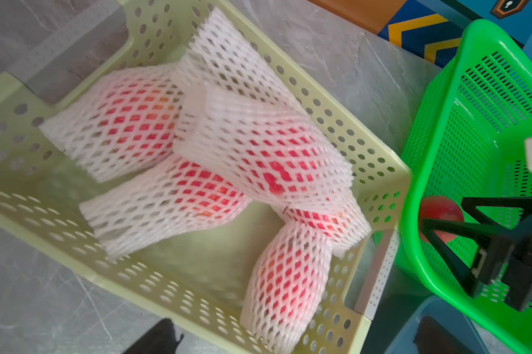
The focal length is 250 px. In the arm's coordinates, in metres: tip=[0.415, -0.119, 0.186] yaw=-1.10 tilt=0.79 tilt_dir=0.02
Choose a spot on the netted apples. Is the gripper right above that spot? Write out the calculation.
Netted apples: at (270, 156)
Spot straight below the gripper: (231, 283)
Gap right in the picture ≈ 0.001 m
Gap up in the picture ≈ 0.084 m
Picture right, in the arm's axes = (cos(yaw), sin(yaw)) = (cos(-1.10), sin(-1.10)) = (0.454, -0.891)
Picture up, in the arm's axes = (-sin(yaw), cos(yaw)) = (0.891, 0.454)
Move = gap right * picture right + gap up * picture up = 0.001 * (0.454, -0.891) + 0.084 * (0.891, 0.454) = (0.075, 0.037) m
Target = tip + move = (0.415, -0.119) + (0.075, 0.037) = (0.490, -0.082) m
Length of the move = sqrt(0.075^2 + 0.037^2) = 0.084 m
Lined up (within 0.02 m)? 0.084 >= 0.02, so no
